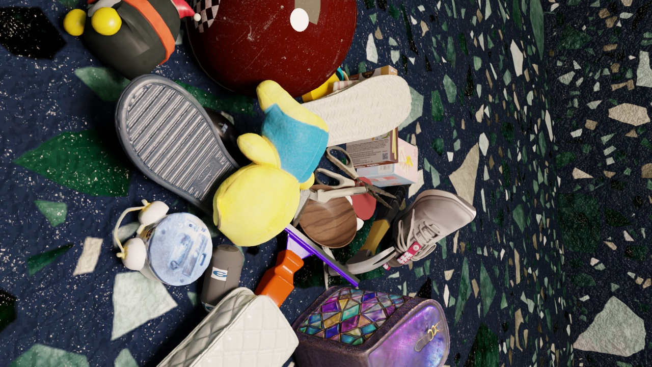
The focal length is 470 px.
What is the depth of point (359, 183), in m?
0.863
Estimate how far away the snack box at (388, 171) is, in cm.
96.4
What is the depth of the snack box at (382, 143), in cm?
92.2
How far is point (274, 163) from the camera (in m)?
0.578
